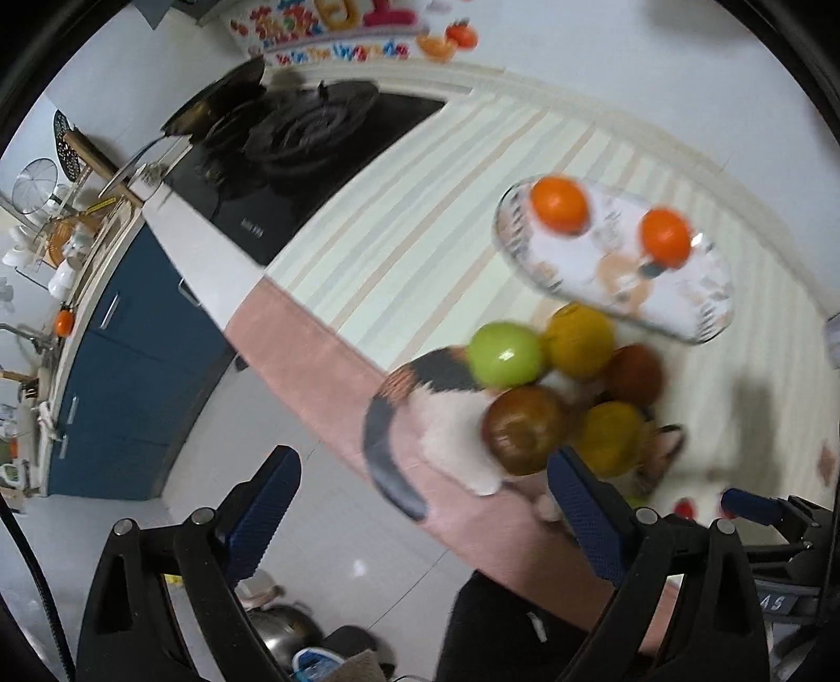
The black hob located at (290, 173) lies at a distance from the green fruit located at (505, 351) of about 428 mm.
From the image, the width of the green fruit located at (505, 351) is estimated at 56 mm.
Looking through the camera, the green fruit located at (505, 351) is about 227 mm away.
